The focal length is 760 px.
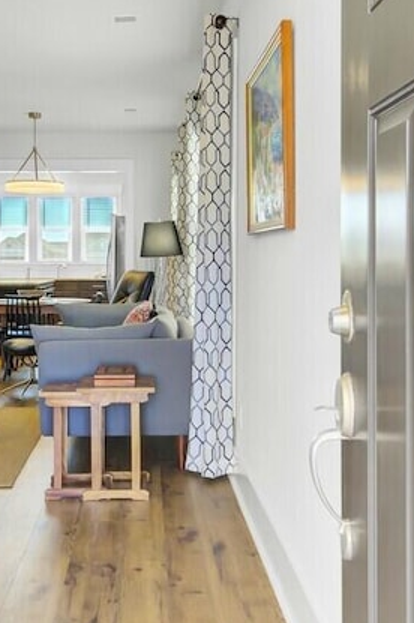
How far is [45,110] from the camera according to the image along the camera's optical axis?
291 inches

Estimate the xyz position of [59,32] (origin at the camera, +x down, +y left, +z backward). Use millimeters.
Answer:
(-1870, 989, -4883)

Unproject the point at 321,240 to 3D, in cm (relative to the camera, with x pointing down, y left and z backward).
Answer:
(-20, -31, -209)

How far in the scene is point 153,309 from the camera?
17.2ft

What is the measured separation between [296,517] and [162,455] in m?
2.15

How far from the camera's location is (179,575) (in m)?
2.89

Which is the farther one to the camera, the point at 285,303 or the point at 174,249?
the point at 174,249

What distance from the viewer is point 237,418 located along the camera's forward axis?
14.0 feet

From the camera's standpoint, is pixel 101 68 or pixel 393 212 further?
pixel 101 68

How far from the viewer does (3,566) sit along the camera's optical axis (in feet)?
9.64

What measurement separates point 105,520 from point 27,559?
526 mm

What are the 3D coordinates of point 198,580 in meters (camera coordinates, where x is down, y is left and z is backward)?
(0.98, 0.04, -2.86)

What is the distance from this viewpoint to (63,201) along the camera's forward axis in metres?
11.0

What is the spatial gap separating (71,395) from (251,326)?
3.16 feet

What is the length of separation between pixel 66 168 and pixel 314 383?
274 inches

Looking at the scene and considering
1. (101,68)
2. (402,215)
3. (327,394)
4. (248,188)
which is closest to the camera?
(402,215)

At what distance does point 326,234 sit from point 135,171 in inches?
271

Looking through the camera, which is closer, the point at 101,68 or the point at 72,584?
the point at 72,584

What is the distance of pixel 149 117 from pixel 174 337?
3855mm

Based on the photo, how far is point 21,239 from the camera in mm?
11133

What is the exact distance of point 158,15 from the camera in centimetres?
463

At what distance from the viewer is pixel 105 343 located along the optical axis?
4121 millimetres

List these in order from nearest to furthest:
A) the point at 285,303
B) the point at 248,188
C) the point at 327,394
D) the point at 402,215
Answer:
the point at 402,215 < the point at 327,394 < the point at 285,303 < the point at 248,188
